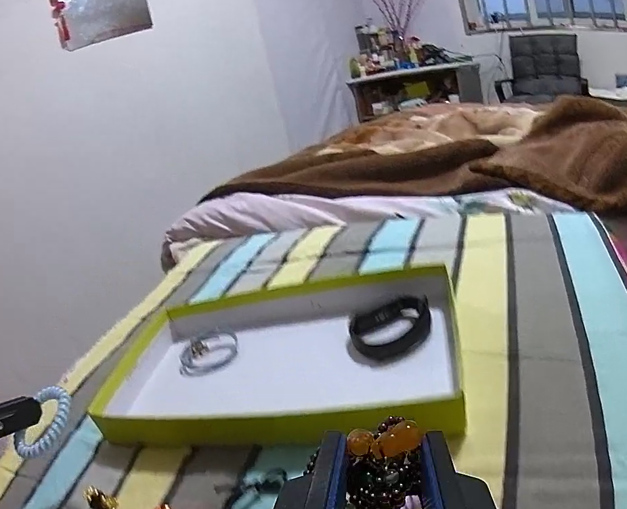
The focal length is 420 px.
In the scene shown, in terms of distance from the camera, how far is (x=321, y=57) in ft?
7.618

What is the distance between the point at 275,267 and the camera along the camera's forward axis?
492 millimetres

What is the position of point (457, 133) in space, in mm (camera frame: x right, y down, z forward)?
(408, -374, 1155)

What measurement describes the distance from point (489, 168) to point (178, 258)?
0.649m

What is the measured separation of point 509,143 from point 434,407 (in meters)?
0.770

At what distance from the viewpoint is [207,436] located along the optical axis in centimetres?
24.8

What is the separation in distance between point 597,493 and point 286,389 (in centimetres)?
21.4

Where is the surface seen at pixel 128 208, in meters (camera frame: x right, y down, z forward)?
(-0.686, -0.194, 1.438)

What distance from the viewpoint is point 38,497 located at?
0.249m

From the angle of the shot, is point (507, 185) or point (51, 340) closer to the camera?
point (507, 185)

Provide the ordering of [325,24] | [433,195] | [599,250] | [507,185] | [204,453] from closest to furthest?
[204,453]
[599,250]
[507,185]
[433,195]
[325,24]

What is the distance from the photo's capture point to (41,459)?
0.292 m

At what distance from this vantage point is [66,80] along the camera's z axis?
1194 millimetres

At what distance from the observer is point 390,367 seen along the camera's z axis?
275mm

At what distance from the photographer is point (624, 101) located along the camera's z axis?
1.684 meters

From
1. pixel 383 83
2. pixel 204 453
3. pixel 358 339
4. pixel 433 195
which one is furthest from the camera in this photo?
pixel 383 83

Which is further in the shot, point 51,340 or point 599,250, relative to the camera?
point 51,340

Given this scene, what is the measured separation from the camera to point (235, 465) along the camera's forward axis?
236 millimetres

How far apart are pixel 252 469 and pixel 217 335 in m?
0.173

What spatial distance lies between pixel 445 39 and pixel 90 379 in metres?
2.828

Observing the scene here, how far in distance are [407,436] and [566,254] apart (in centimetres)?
32.6

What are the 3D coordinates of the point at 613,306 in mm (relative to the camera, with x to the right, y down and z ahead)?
(223, 29, 253)

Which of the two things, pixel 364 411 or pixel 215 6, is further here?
pixel 215 6
